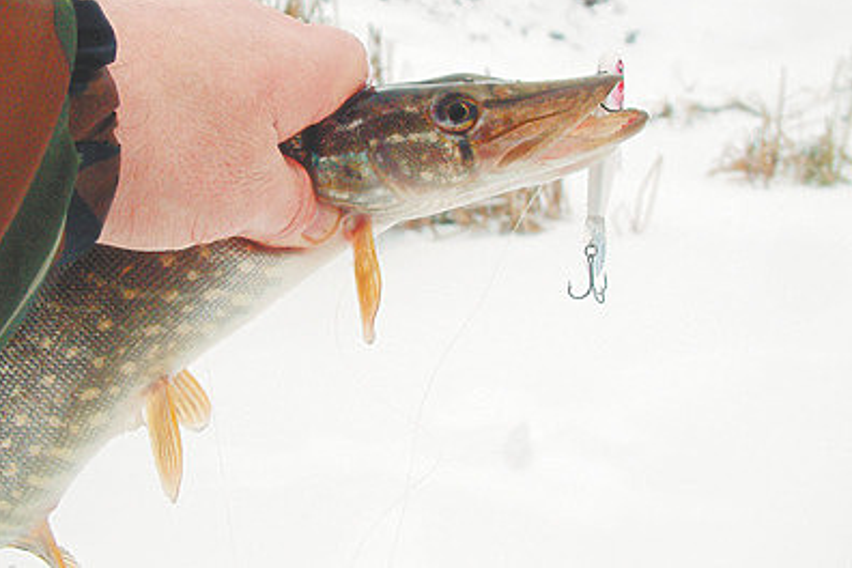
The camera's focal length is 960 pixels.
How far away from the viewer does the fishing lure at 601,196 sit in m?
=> 0.352m.
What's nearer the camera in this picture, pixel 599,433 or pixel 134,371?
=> Pixel 134,371.
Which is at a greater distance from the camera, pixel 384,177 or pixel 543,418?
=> Pixel 543,418.
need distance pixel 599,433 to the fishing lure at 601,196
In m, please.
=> 0.101m.
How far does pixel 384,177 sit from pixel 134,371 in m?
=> 0.101m.
